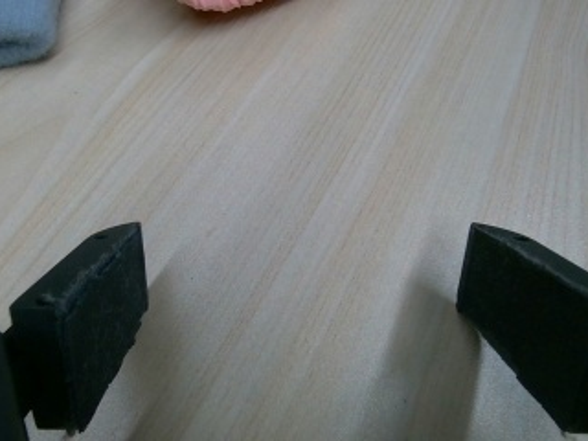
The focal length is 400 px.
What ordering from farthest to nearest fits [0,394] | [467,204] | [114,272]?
[467,204] → [114,272] → [0,394]

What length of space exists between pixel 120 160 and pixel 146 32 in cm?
6.2

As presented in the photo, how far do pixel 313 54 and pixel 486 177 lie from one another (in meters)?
0.075

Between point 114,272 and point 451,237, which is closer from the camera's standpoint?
point 114,272

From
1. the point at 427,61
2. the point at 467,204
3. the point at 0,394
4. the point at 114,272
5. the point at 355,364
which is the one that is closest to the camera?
the point at 0,394

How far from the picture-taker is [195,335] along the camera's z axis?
0.321 feet

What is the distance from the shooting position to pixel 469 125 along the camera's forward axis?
137mm

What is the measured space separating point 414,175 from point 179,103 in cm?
8.1

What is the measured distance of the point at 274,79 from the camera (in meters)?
0.141

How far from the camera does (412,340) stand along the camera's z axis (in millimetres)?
101

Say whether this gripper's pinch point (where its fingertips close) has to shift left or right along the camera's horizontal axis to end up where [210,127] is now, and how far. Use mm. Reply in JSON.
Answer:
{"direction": "left", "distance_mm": 30}

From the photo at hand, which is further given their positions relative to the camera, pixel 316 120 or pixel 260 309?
pixel 316 120

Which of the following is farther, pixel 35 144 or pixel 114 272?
pixel 35 144

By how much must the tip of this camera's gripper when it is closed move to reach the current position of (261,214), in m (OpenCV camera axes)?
(-0.012, -0.008, 0.002)

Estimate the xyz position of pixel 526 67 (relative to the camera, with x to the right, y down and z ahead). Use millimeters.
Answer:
(86, -57, 152)

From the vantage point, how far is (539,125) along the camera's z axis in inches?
5.45

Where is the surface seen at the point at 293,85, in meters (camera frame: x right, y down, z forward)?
(-0.001, -0.048, 0.141)

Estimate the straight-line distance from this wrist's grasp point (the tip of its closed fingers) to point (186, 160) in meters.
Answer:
0.045

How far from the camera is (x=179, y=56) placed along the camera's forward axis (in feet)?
0.474

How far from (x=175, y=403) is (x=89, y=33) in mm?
138

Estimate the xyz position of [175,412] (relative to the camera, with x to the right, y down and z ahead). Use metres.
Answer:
(-0.027, 0.044, 0.089)

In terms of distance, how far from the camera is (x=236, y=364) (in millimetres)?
95

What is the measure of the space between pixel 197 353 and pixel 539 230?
0.101 m

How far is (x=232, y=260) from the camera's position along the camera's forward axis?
0.108 m

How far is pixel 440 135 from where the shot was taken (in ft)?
0.439

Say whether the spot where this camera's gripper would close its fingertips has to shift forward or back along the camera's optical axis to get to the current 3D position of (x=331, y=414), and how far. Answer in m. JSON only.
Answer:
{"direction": "back", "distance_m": 0.021}

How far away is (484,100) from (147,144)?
116 millimetres
